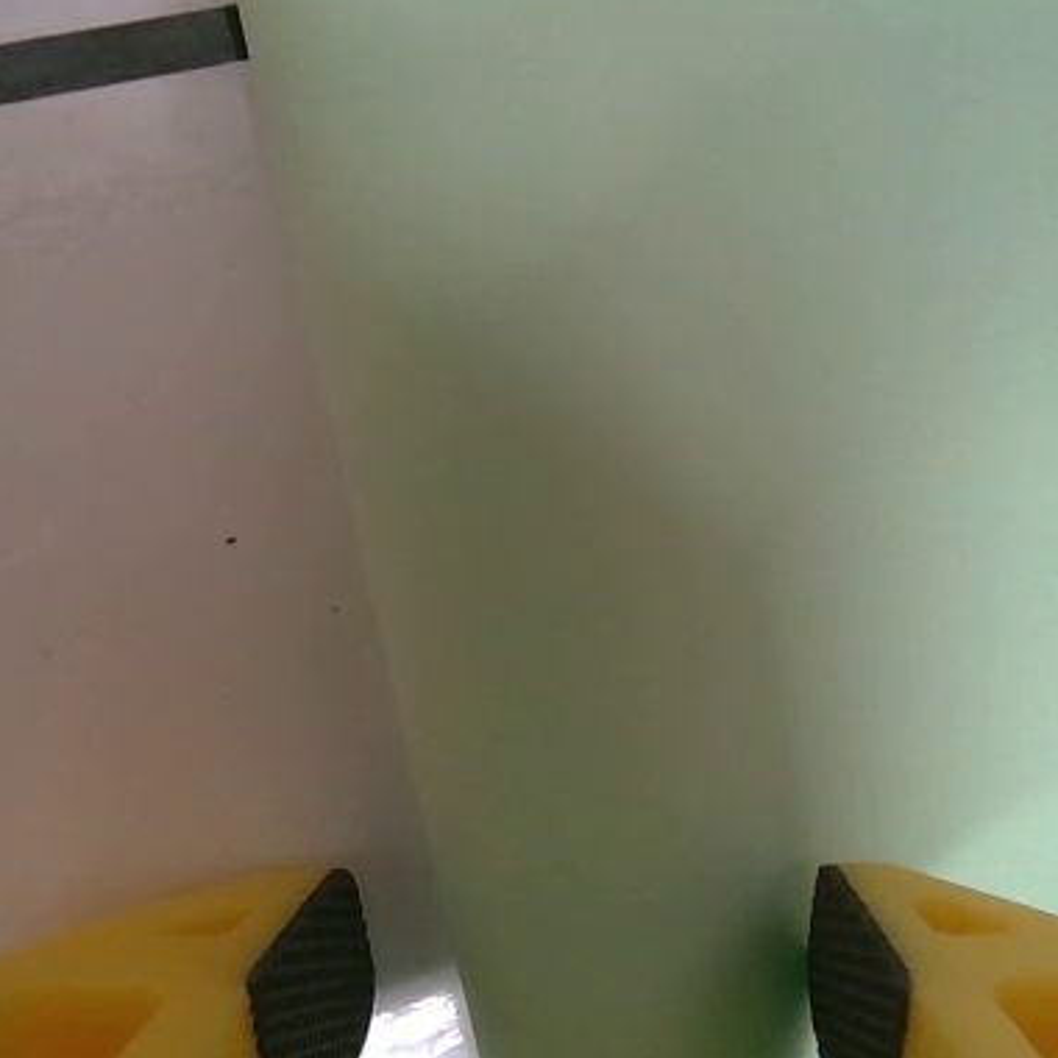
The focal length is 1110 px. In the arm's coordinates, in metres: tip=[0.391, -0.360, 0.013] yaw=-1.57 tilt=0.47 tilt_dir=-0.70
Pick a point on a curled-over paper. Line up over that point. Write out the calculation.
Curled-over paper: pixel (794, 393)
Spot straight below the gripper: (573, 899)
Offset right in the image ≈ 0.020 m
Offset up in the image ≈ 0.044 m
Image right, in the arm's axes = (cos(yaw), sin(yaw)) = (cos(-1.57), sin(-1.57)) = (0.001, -1.000)
Image up, in the arm's axes = (-sin(yaw), cos(yaw)) = (1.000, 0.001)
Move = offset right × image right + offset up × image up = 0.020 × (0.001, -1.000) + 0.044 × (1.000, 0.001) = (0.044, -0.020) m
Target = tip + move = (0.391, -0.360) + (0.044, -0.020) = (0.435, -0.380) m
Distance to move = √(0.044² + (-0.020)²) = 0.048 m
Lined up already (within 0.02 m)? 0.048 ≥ 0.02, so no
